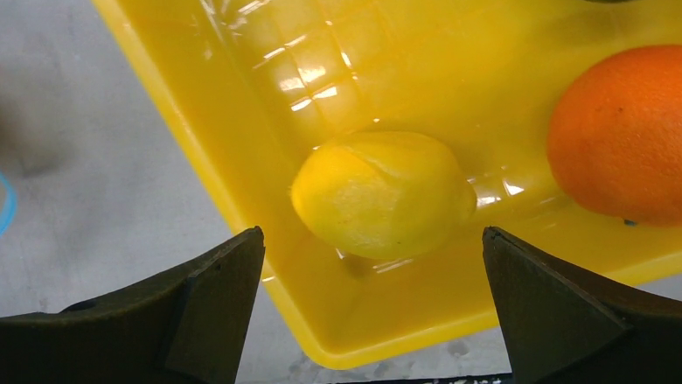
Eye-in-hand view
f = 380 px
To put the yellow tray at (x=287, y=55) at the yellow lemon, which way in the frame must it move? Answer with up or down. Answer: down
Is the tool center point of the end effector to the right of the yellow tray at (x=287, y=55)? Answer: Yes
